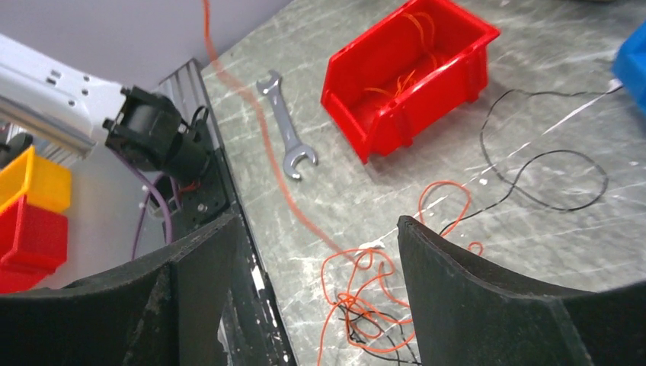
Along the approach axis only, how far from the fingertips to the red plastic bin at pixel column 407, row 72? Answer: 30.8 centimeters
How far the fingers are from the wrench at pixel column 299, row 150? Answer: 30.5 centimeters
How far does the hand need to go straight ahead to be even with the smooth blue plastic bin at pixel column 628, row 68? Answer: 17.6 centimeters
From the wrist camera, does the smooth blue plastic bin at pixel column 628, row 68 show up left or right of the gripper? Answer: Right
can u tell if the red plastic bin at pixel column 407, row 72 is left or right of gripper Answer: Right
